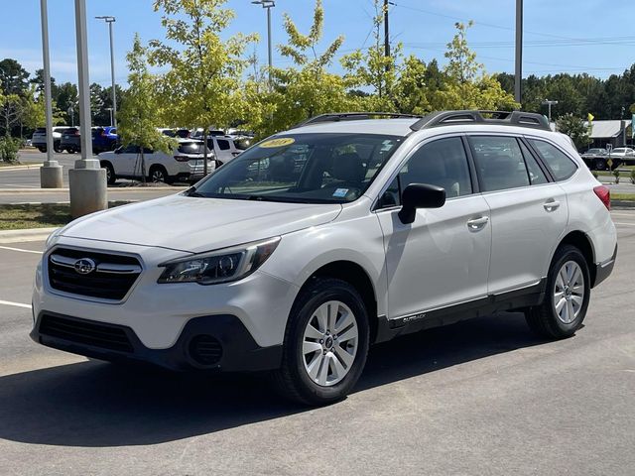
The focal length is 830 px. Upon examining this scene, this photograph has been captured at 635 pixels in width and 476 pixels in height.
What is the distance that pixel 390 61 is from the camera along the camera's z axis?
2398 centimetres

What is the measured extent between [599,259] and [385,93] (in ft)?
57.9

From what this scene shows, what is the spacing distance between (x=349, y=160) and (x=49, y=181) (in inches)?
812

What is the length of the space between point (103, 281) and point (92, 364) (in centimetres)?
161

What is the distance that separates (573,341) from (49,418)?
14.1 ft

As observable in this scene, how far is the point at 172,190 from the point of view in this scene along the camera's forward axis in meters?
25.5

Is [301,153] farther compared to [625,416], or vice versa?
[301,153]

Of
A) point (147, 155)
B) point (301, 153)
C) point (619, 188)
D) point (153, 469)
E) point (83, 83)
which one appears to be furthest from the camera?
point (619, 188)

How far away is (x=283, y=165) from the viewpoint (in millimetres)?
6098

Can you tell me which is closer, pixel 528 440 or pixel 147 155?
pixel 528 440

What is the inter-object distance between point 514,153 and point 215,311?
327 centimetres

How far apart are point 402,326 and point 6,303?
15.9 feet

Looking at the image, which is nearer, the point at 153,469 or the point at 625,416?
the point at 153,469

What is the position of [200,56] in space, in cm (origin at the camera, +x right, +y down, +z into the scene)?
(-280, -437, 1986)

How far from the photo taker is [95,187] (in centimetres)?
1603

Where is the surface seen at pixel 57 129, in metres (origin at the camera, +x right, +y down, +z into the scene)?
(-20.25, -8.45, 64.31)

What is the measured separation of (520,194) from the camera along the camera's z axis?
255 inches

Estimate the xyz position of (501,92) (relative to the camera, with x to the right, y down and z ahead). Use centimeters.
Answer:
(699, -552, 3142)

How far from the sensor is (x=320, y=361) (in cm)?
503

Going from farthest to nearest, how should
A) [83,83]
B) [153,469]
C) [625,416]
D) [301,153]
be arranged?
[83,83], [301,153], [625,416], [153,469]

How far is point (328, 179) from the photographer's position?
5.71m

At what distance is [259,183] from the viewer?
5965 millimetres

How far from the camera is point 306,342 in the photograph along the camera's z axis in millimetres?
4918
